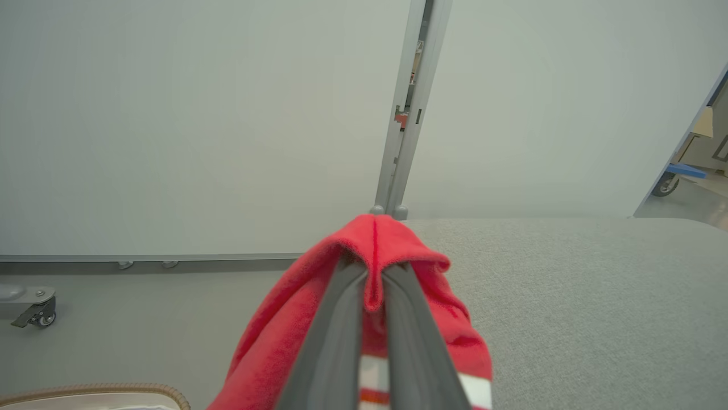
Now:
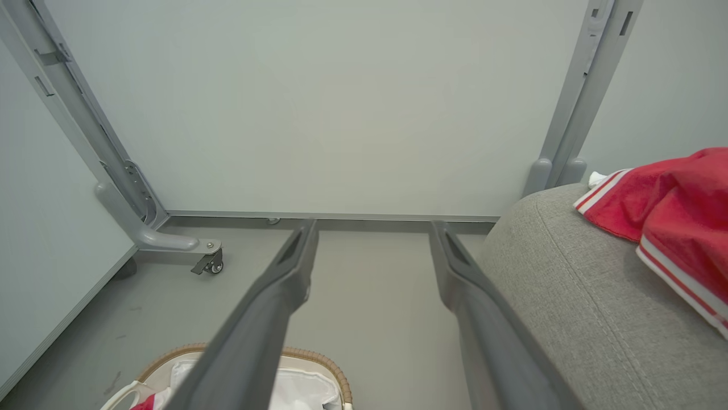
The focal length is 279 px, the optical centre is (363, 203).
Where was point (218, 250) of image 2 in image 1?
[50, 299]
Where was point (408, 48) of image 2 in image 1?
[267, 115]
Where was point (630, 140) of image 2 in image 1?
[432, 194]
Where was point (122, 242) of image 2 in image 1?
out of view
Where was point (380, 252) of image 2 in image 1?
[245, 291]
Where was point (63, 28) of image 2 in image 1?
out of view
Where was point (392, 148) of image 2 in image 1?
[256, 194]
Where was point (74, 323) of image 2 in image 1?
out of view
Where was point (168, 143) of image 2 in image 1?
[0, 176]
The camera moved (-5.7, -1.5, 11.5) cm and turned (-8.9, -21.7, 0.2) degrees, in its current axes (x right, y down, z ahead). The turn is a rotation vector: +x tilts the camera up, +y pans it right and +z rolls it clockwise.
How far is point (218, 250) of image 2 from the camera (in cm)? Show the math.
Same point in image 1: (50, 299)
Lens distortion: too large to triangulate
Estimated depth ≈ 66.4 cm
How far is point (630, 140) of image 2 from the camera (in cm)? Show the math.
Same point in image 1: (432, 194)
Lens distortion: too large to triangulate
Estimated depth ≈ 53.0 cm
